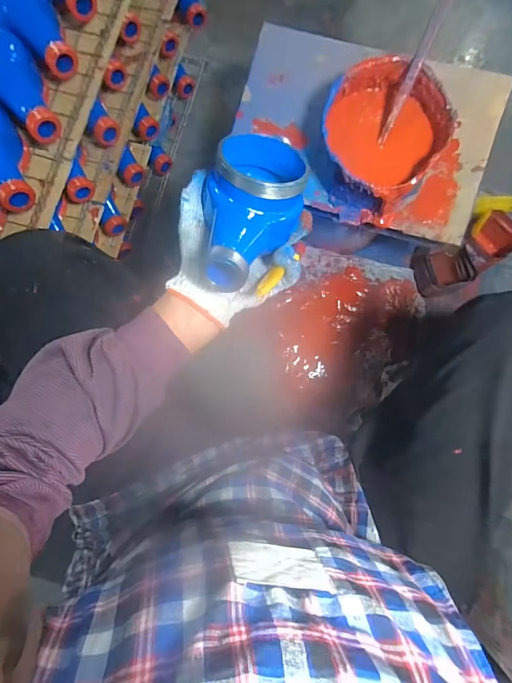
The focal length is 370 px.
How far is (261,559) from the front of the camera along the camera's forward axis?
0.707 feet

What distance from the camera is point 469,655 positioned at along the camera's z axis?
19.6 centimetres

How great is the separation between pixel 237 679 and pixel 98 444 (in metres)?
0.22

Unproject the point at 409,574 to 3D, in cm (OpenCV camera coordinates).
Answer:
(10.5, 16.0, 25.4)

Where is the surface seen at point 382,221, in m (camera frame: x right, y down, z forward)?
(0.188, -0.178, 0.551)

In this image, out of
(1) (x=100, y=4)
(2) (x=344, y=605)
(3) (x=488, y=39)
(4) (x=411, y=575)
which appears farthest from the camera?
(3) (x=488, y=39)

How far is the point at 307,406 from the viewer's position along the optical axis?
0.71 m

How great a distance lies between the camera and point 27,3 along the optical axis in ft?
1.56

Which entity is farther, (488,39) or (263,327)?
(488,39)

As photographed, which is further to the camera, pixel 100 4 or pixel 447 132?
pixel 100 4

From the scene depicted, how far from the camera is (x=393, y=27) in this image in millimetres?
849

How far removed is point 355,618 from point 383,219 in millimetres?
502

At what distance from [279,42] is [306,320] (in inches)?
18.03

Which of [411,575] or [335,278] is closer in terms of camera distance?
[411,575]

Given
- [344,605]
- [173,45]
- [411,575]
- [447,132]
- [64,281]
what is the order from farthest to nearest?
[173,45] → [447,132] → [64,281] → [411,575] → [344,605]

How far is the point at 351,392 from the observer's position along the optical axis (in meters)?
0.71

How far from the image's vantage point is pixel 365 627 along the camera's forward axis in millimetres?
191

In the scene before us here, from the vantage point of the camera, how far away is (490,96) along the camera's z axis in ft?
1.73

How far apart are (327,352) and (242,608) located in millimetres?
591

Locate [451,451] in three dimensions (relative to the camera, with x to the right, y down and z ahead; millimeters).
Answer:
(176, 99, 333)

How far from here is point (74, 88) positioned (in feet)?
1.79

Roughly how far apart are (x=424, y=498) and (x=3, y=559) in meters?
0.33

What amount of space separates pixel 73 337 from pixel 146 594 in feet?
0.69
